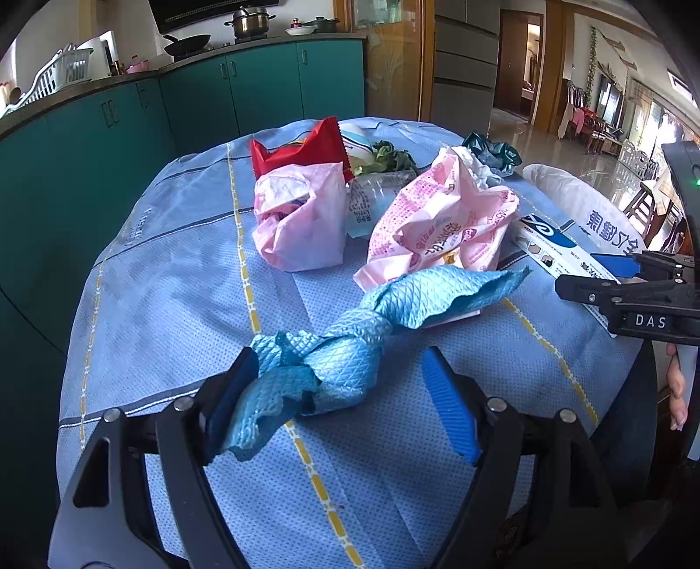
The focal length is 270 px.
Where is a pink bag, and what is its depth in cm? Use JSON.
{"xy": [300, 208], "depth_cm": 15.2}
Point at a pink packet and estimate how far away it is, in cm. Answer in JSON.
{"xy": [441, 220], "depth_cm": 14.7}
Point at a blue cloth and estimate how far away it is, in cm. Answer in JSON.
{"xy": [164, 317], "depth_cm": 16.1}
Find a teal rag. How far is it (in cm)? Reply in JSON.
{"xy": [309, 374], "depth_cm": 10.5}
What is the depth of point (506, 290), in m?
0.112
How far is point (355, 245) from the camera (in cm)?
20.1
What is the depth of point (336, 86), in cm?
138.3
